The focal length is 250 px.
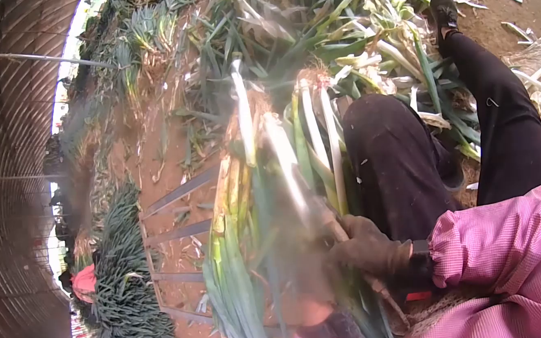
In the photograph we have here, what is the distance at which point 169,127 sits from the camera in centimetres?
158.5

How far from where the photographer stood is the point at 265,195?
0.61 metres

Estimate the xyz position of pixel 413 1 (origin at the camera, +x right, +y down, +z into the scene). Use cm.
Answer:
(49.5, -64.1, 65.7)

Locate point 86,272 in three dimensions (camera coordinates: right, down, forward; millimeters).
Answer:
(-1999, 1015, 1955)

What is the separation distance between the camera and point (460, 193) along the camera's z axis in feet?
1.96

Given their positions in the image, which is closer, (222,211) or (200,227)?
(222,211)

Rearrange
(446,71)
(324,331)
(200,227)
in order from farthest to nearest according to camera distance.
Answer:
(200,227) > (446,71) > (324,331)

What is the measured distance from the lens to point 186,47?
1555mm

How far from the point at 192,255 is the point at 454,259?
146.2cm

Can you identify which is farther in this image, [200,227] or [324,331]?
[200,227]

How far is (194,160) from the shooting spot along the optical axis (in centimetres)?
136.9

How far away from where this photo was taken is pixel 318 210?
0.38 m

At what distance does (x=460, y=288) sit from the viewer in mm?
233

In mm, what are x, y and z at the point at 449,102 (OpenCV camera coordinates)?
(538, -222, 606)

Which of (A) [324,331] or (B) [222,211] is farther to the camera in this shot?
(B) [222,211]

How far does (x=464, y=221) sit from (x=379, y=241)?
13.2 cm

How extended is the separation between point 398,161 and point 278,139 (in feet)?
0.86

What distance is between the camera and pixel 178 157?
4.943ft

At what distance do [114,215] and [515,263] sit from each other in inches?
91.88

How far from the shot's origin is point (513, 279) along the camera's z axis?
15.5cm

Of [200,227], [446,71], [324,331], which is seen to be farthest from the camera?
[200,227]

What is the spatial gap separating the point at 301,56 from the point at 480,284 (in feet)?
2.72

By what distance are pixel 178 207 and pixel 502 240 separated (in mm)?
1531
